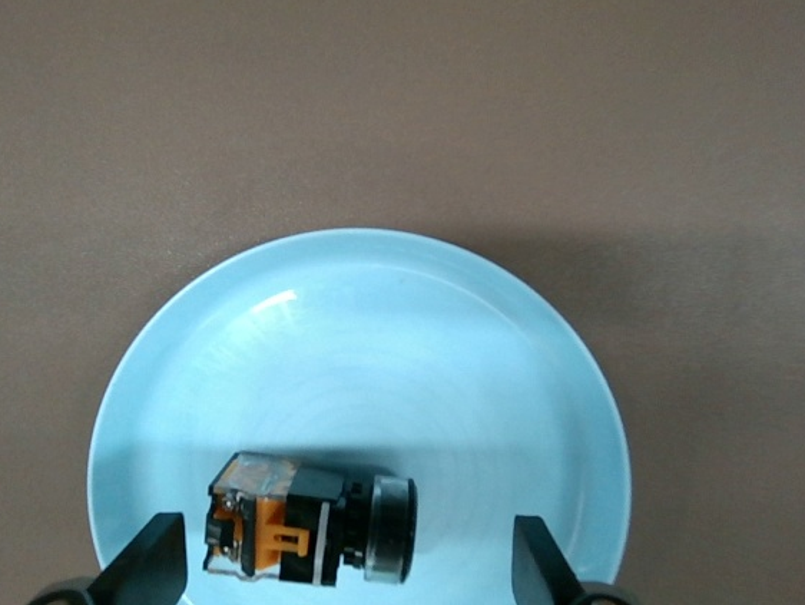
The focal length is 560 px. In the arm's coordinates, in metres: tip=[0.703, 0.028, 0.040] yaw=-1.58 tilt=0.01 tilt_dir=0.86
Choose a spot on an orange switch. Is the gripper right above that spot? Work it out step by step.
Orange switch: pixel (310, 519)
Where the gripper would land: (351, 529)
Gap right in the image ~ -0.012 m
Gap up in the image ~ 0.005 m
Image right, in the arm's axes = (cos(yaw), sin(yaw)) = (cos(-1.58), sin(-1.58)) = (-0.009, -1.000)
Image up, in the arm's axes = (-sin(yaw), cos(yaw)) = (1.000, -0.009)
Move = gap right * image right + gap up * image up = -0.012 * (-0.009, -1.000) + 0.005 * (1.000, -0.009) = (0.005, 0.012) m
New position = tip + move = (0.703, 0.028) + (0.005, 0.012) = (0.708, 0.040) m
Distance to move = sqrt(0.005**2 + 0.012**2) = 0.013 m
Lined up (within 0.02 m)? 0.013 < 0.02, so yes
